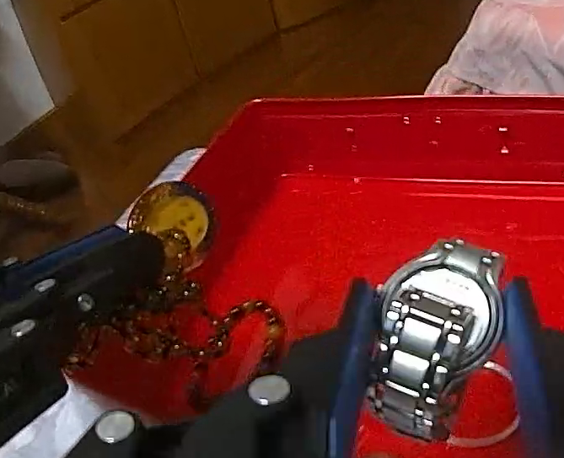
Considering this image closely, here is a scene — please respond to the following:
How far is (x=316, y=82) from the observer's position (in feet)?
5.041

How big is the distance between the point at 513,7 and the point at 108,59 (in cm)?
119.5

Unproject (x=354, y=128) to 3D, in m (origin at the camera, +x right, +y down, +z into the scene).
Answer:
(0.046, -0.065, 0.330)

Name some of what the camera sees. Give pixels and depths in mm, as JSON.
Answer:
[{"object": "silver metal watch", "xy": [437, 332], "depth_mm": 110}, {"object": "red tray", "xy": [421, 137], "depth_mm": 312}]

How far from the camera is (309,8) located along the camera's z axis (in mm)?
1827

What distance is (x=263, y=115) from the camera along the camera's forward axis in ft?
1.155

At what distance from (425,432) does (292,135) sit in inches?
10.53

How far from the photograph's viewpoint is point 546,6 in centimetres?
59.9

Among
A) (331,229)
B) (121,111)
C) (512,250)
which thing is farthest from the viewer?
(121,111)

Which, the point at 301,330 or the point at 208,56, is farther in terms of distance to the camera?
the point at 208,56

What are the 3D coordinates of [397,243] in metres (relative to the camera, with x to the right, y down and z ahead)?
(0.069, 0.009, 0.307)

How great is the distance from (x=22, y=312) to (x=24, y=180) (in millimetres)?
1556

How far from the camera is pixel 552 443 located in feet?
0.220

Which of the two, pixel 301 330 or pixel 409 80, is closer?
pixel 301 330

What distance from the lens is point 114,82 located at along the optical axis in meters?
1.478

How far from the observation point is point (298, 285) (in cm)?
31.0

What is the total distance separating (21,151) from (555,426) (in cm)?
193.5

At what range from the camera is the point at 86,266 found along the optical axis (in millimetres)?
156
